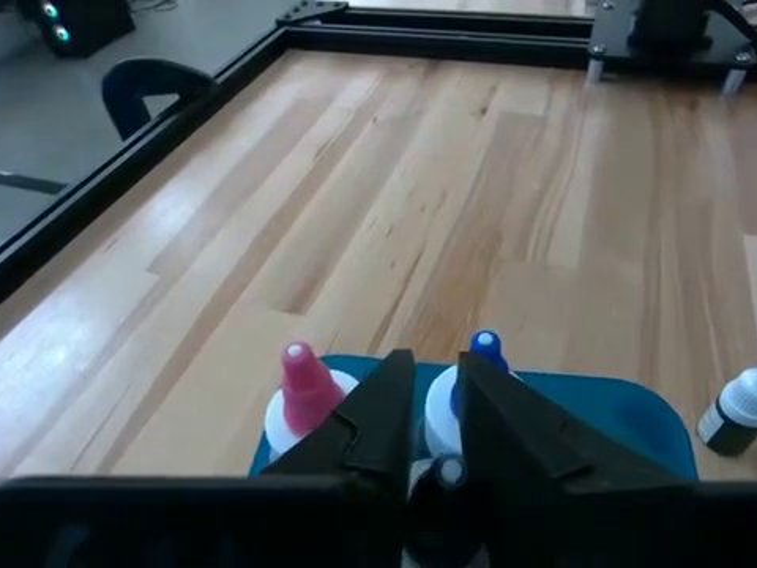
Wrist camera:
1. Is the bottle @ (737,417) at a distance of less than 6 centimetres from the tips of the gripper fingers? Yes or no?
No
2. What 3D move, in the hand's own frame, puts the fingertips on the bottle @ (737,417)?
Right 12.1 centimetres, down 5.7 centimetres, forward 7.0 centimetres
